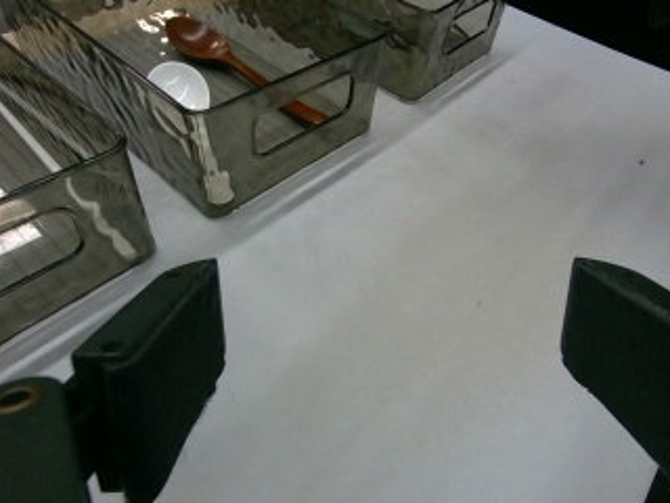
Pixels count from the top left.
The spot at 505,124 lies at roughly thirty-eight centimetres from the camera.
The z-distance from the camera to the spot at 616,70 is forty-six centimetres.
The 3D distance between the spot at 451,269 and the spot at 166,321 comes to twenty-two centimetres.
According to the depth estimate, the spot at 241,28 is forty centimetres from the camera.
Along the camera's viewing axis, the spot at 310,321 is twenty-four centimetres out.
